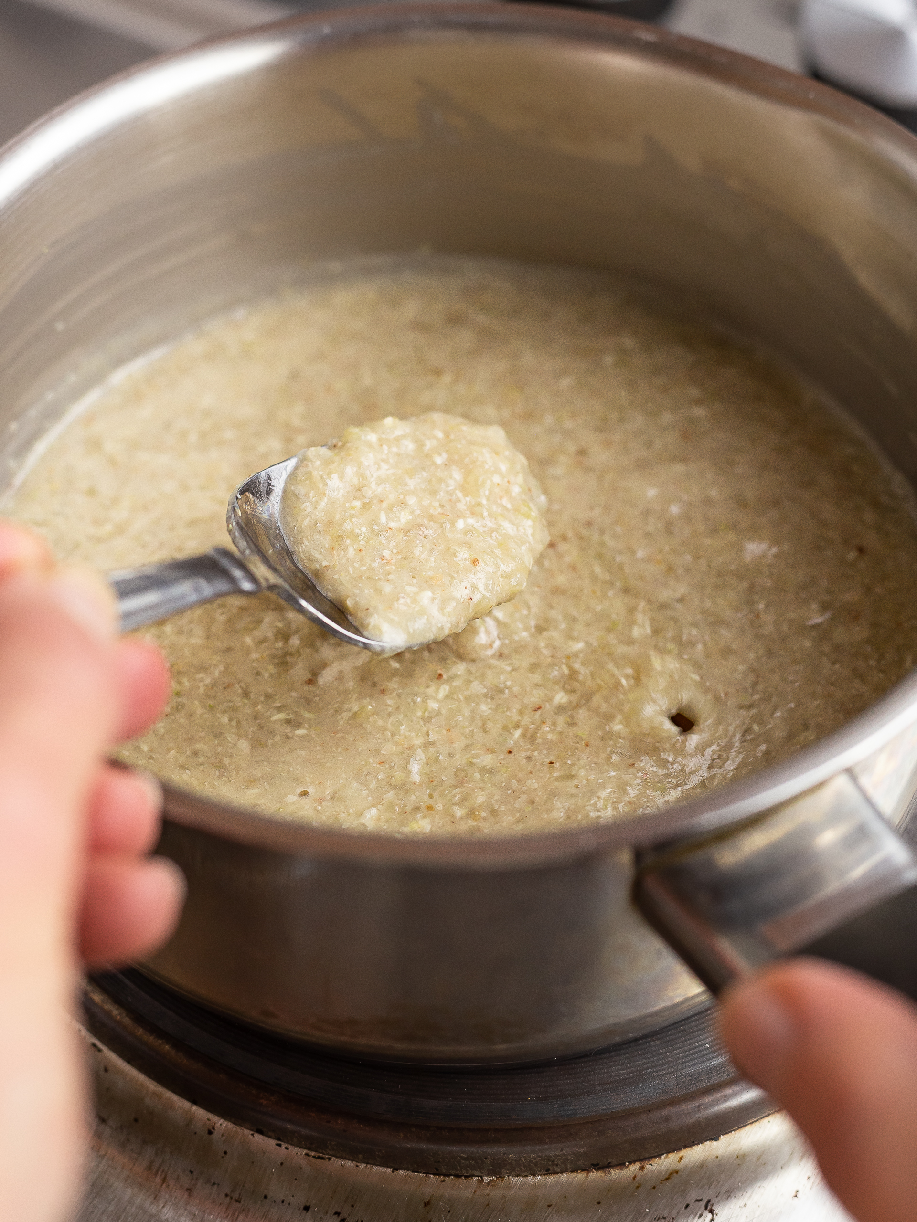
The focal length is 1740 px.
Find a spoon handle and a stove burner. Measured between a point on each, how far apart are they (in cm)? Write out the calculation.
Spoon handle: pixel (179, 585), depth ~ 32.7 cm
Stove burner: pixel (431, 1096), depth ~ 32.1 cm
Difference across the image ~ 10.6 cm
Depth difference = 32.7 - 32.1 = 0.6 cm
Straight-line distance = sqrt(difference across the image**2 + depth difference**2) = sqrt(10.6**2 + 0.6**2) = 10.6 cm
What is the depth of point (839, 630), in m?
0.382
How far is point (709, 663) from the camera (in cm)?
37.1
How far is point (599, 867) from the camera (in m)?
0.263
